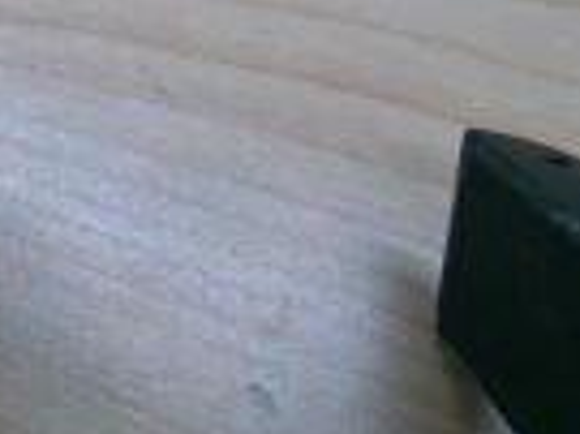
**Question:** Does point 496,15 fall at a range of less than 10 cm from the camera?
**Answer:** No

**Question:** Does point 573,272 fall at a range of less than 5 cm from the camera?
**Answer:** No

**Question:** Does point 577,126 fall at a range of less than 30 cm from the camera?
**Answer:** Yes

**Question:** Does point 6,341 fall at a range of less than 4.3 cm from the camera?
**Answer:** No

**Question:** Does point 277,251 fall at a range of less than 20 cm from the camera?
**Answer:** Yes

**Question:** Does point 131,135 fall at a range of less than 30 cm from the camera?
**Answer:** Yes

